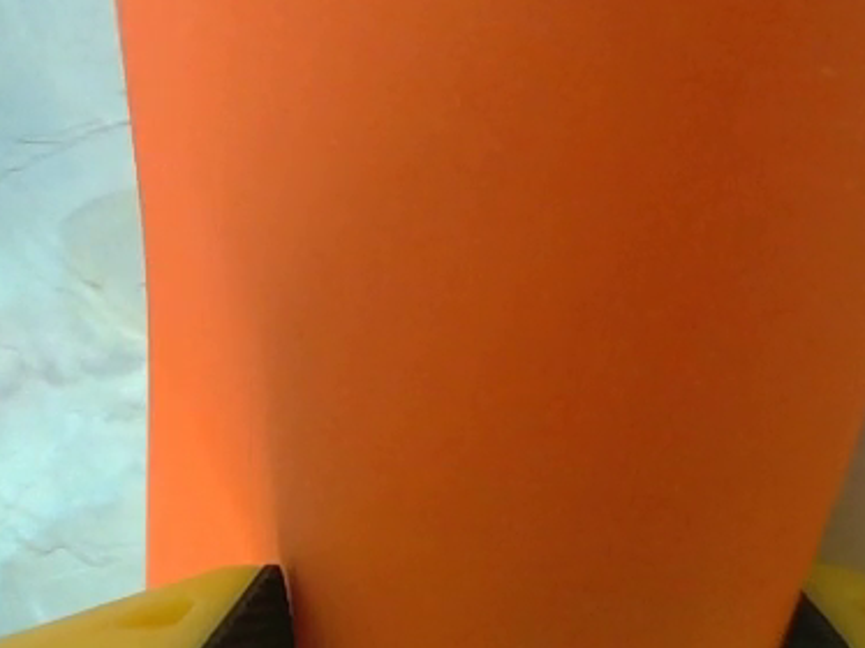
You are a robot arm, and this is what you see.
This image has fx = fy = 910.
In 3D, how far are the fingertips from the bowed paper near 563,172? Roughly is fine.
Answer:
2in away.
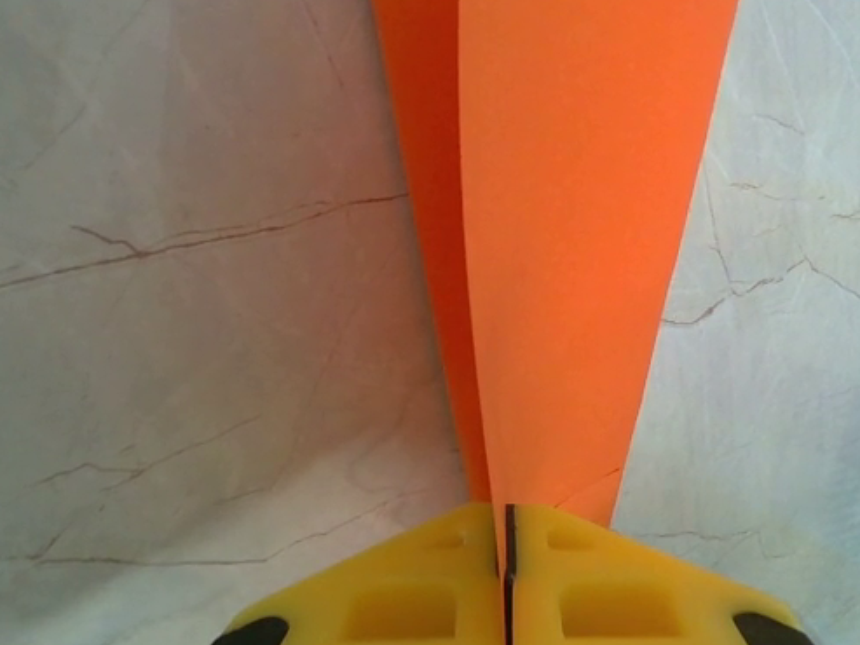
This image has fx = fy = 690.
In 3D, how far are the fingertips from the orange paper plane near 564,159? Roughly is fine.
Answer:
3in away.
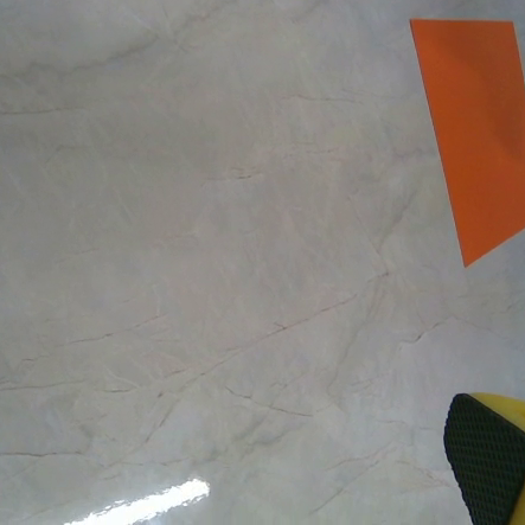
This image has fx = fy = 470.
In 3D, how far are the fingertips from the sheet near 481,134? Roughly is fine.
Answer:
16in away.
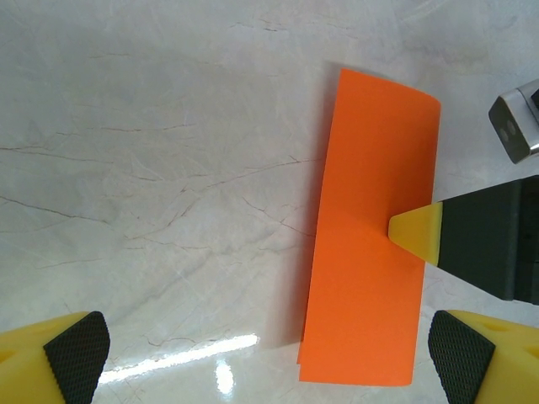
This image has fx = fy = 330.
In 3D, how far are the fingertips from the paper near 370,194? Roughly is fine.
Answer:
6in away.
